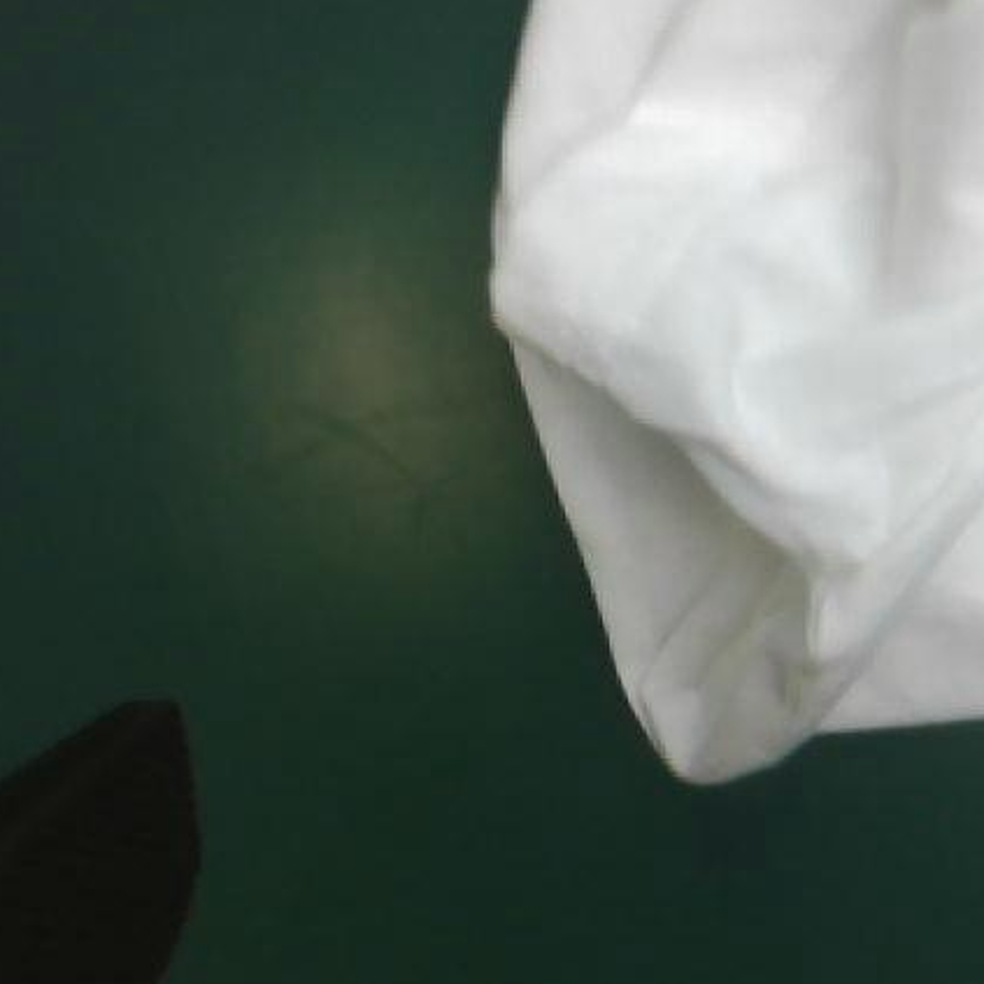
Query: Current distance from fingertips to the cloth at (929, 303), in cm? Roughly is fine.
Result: 9
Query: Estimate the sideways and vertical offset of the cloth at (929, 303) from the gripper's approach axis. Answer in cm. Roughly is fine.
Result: 5 right, 4 up
